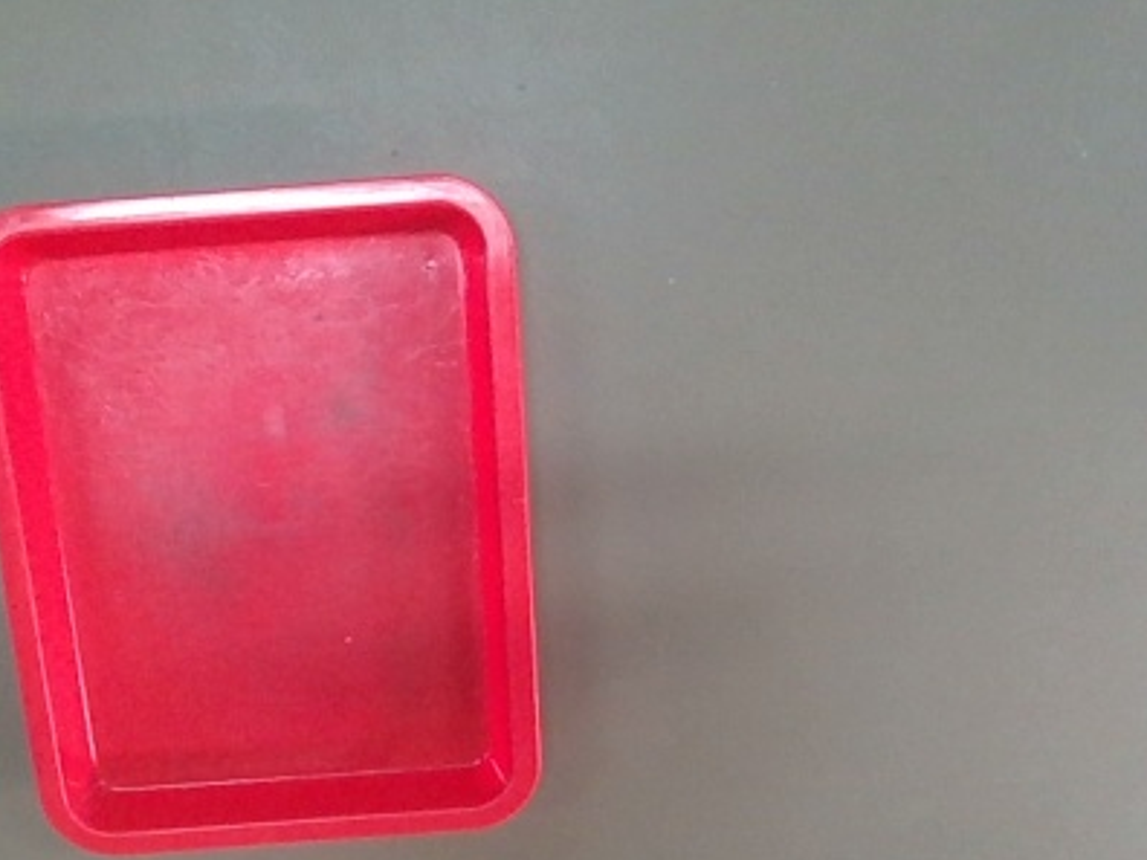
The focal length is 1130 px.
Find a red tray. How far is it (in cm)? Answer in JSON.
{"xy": [270, 519], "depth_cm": 58.2}
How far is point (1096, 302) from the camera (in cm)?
56.3
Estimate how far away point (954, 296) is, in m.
0.561
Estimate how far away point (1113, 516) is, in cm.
59.0
